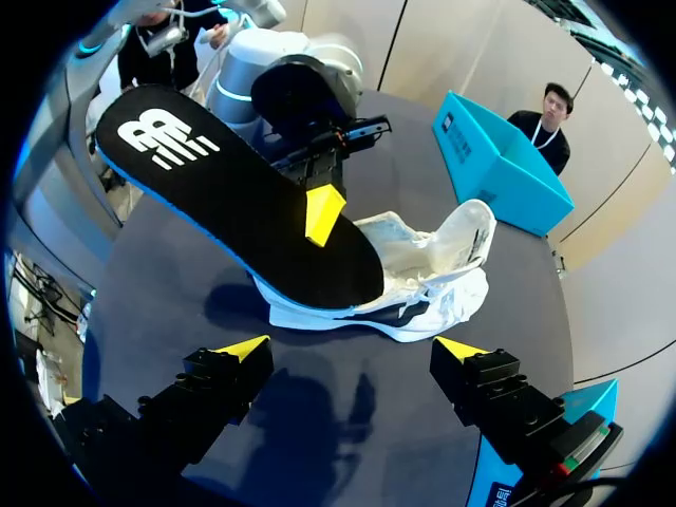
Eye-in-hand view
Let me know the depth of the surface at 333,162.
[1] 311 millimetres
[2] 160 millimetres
2
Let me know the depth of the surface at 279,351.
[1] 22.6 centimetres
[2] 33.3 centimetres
1
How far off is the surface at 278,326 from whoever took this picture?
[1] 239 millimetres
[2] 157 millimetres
1
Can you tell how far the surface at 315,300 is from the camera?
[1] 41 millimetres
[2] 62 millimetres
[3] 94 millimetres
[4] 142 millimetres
4
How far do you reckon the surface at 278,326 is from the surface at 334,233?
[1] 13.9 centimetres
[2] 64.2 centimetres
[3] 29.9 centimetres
1
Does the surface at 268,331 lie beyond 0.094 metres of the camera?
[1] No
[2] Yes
2
